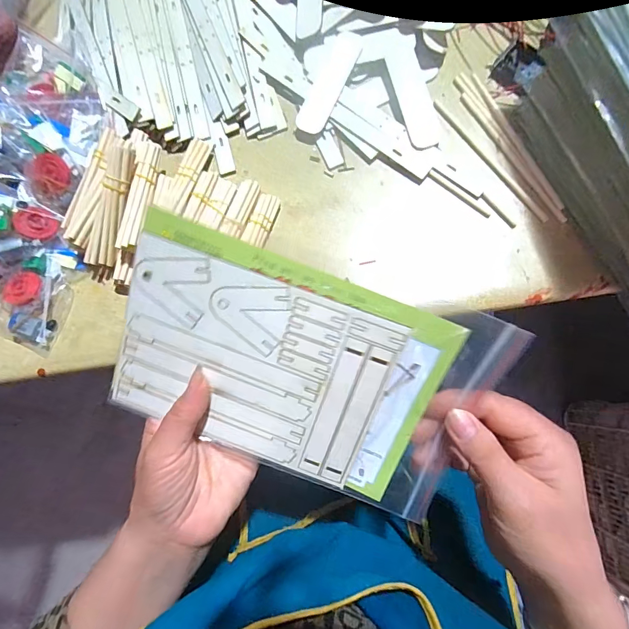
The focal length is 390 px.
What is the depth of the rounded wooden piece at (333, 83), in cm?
37.1
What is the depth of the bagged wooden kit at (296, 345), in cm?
25.8
